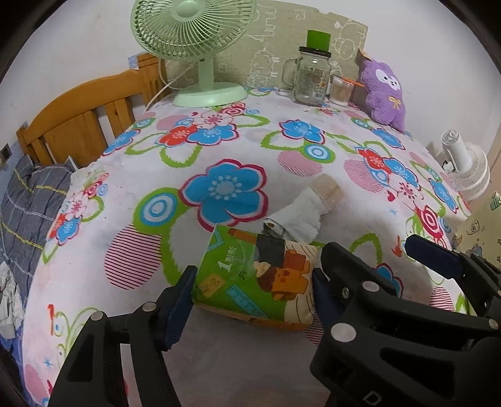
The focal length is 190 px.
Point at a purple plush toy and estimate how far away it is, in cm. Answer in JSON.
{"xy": [384, 92], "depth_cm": 32.3}
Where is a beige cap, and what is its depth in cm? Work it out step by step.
Position in the image: (328, 191)
Edge pixels: (316, 177), (339, 201)
Size in the image = √((339 - 316)² + (201 - 177)²) = 33 px
Actual size ≈ 3.0 cm
Distance = focal length × actual size / size in the image = 190 × 3.0 / 33 = 17.3 cm
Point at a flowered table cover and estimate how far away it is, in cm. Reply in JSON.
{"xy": [219, 150], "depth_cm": 22.3}
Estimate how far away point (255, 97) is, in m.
0.379
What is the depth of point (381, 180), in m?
0.208
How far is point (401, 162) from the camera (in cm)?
25.0
